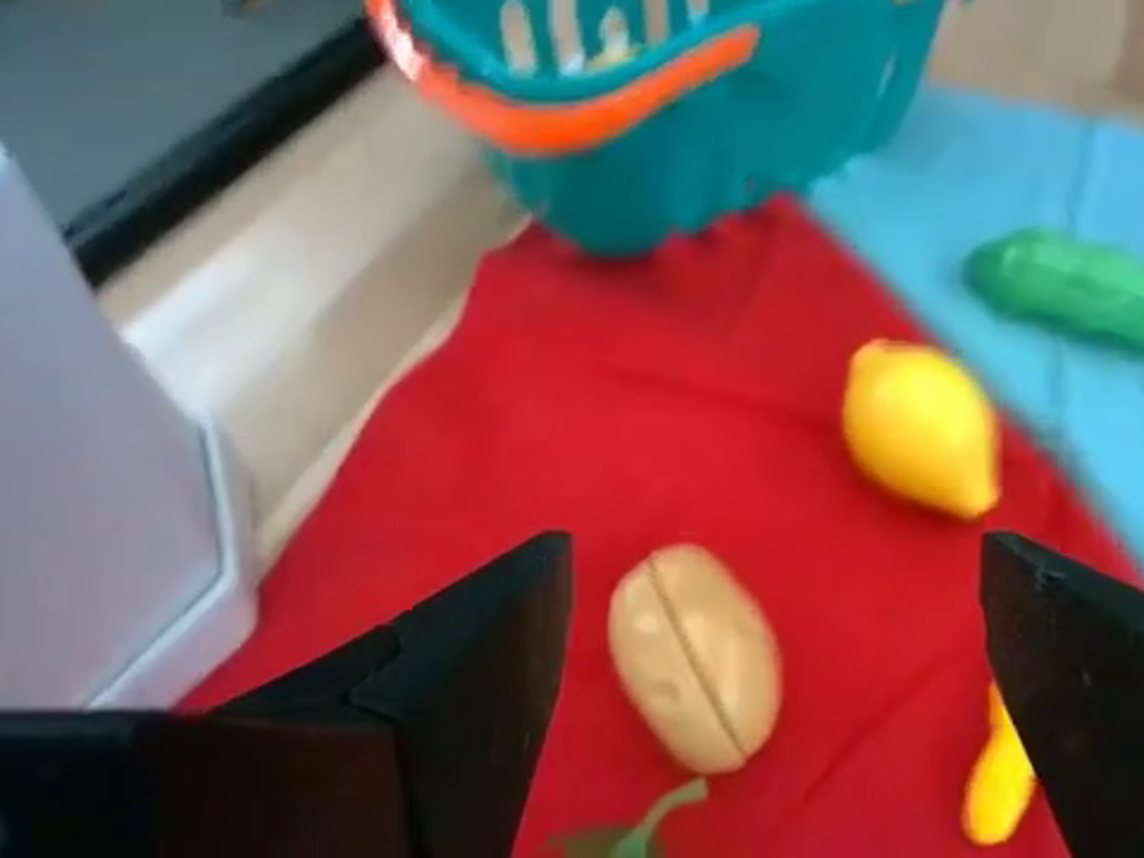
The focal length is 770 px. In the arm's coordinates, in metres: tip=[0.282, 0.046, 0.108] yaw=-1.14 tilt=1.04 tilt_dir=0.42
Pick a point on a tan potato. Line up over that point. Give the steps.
Tan potato: pixel (697, 656)
Where the gripper would land: (722, 768)
Gap right in the image ≈ -0.006 m
Gap up in the image ≈ 0.020 m
Image right, in the arm's axes = (cos(yaw), sin(yaw)) = (cos(-1.14), sin(-1.14)) = (0.418, -0.909)
Image up, in the arm's axes = (-sin(yaw), cos(yaw)) = (0.909, 0.418)
Move = gap right × image right + gap up × image up = -0.006 × (0.418, -0.909) + 0.020 × (0.909, 0.418) = (0.016, 0.014) m
Goal = tip + move = (0.282, 0.046) + (0.016, 0.014) = (0.298, 0.060) m
Length of the move = √(0.016² + 0.014²) = 0.021 m
Lined up already (within 0.02 m)? 0.021 ≥ 0.02, so no
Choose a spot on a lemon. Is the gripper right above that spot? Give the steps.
Lemon: pixel (918, 427)
Where the gripper would land: (722, 768)
Gap right in the image ≈ 0.061 m
Gap up in the image ≈ 0.095 m
Image right, in the arm's axes = (cos(yaw), sin(yaw)) = (cos(-1.14), sin(-1.14)) = (0.418, -0.909)
Image up, in the arm's axes = (-sin(yaw), cos(yaw)) = (0.909, 0.418)
Move = gap right × image right + gap up × image up = 0.061 × (0.418, -0.909) + 0.095 × (0.909, 0.418) = (0.112, -0.016) m
Goal = tip + move = (0.282, 0.046) + (0.112, -0.016) = (0.394, 0.030) m
Length of the move = √(0.112² + (-0.016)²) = 0.113 m
Lined up (within 0.02 m)? 0.113 ≥ 0.02, so no
